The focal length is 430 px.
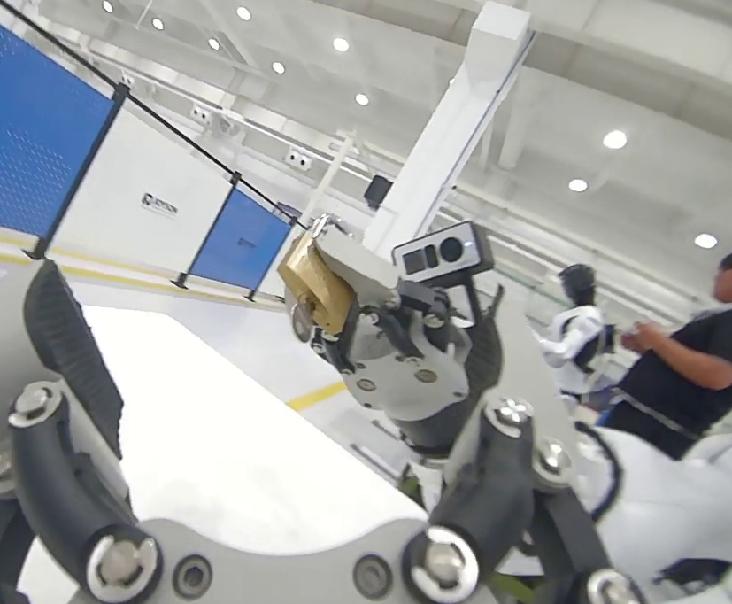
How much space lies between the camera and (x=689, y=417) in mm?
1639

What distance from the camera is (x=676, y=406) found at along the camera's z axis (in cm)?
166.7

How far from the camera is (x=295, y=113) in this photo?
7132 mm

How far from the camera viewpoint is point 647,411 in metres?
1.714

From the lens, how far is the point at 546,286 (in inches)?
287.60

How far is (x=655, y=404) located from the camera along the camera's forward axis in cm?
170.5

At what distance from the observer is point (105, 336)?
0.549 m

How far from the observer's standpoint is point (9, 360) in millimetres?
86

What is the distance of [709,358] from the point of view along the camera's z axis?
162.3cm
